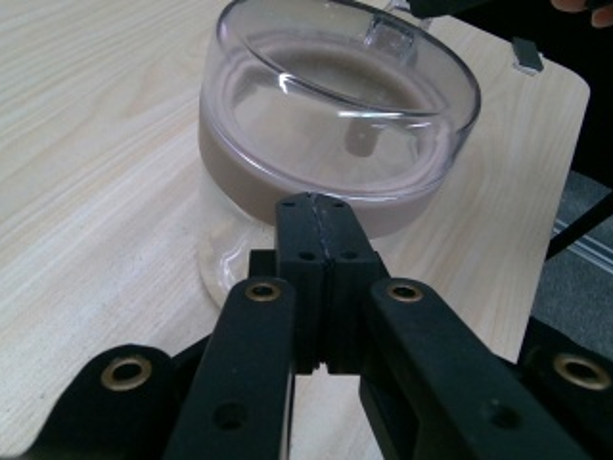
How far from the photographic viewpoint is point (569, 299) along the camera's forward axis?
1076 mm

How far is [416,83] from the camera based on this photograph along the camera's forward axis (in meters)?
0.146

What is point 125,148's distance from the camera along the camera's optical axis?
22.2 centimetres

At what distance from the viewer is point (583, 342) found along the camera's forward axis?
100.9 centimetres

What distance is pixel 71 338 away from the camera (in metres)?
0.159

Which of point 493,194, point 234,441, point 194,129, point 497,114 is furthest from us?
point 497,114

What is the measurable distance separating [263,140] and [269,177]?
0.019m

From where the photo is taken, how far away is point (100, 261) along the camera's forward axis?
7.10 inches

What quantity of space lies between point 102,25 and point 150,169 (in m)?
0.145

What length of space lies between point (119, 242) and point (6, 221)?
52 millimetres

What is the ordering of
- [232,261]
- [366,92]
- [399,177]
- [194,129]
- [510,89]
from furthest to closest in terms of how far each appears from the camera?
[510,89] > [194,129] > [232,261] > [366,92] > [399,177]

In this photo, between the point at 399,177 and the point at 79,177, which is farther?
the point at 79,177

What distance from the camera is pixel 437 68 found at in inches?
5.86

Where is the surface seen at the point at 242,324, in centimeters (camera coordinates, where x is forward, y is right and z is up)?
(6.6, -1.0, -1.5)

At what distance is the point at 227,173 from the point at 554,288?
1.179 metres

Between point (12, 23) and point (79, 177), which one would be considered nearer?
point (79, 177)

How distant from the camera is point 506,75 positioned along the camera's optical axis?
359mm

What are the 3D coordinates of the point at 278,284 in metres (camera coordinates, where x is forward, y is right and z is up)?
(0.078, -0.005, -0.010)

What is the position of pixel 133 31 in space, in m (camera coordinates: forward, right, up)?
(0.286, -0.124, 0.142)

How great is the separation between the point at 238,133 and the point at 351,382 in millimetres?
115

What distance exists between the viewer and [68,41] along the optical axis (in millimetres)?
266

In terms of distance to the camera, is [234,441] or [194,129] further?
[194,129]

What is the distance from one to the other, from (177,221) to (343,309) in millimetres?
141
